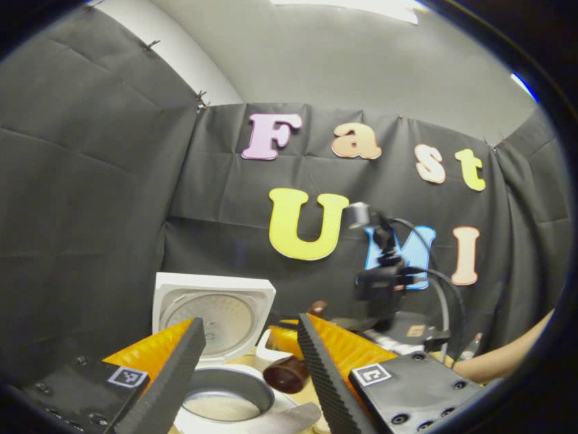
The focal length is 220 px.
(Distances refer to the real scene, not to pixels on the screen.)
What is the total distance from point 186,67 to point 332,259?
2.088 meters

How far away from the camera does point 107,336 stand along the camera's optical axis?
1.705 feet

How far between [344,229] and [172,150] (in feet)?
3.111

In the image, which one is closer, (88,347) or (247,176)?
(88,347)

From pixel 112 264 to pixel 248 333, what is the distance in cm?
62.6

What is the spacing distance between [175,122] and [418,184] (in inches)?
50.65

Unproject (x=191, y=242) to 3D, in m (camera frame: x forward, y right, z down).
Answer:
(0.934, -0.451, 0.133)

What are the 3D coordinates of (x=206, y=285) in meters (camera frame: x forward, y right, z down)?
(0.344, -0.141, 0.136)

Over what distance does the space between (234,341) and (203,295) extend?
7.37 inches

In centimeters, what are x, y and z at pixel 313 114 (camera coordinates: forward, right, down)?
(111.1, 16.3, -65.3)

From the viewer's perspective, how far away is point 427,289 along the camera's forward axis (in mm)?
761

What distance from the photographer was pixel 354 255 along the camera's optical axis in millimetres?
887

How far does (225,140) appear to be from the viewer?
1093 mm

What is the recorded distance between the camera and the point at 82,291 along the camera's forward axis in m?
0.458

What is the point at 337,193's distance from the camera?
97.5 centimetres

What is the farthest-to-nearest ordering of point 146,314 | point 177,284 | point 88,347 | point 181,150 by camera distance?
point 181,150, point 146,314, point 88,347, point 177,284

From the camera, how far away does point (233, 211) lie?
981 mm

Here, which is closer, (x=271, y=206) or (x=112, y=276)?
(x=112, y=276)

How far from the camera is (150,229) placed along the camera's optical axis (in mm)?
842

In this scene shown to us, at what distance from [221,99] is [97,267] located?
90.43 inches

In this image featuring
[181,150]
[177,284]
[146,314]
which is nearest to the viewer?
[177,284]

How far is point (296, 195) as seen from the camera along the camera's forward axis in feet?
3.218

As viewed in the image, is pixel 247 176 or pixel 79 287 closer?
pixel 79 287
